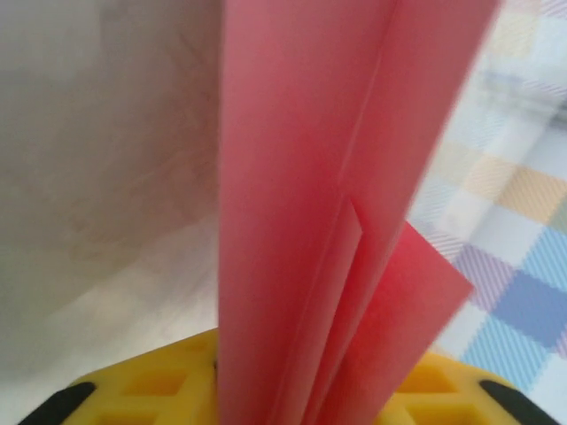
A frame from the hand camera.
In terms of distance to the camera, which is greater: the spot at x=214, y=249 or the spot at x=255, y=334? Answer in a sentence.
Of the spot at x=214, y=249 and the spot at x=255, y=334, the more remote from the camera is the spot at x=214, y=249.

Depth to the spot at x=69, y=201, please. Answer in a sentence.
Relative to the camera, the spot at x=69, y=201 sits at a depth of 0.071 m.

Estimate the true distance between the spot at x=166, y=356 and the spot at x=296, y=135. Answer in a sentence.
A straight line from the spot at x=166, y=356 to the spot at x=296, y=135 would be 0.054 m long.

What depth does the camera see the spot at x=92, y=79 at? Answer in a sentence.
Along the camera's viewing axis, the spot at x=92, y=79 is 0.063 m out.

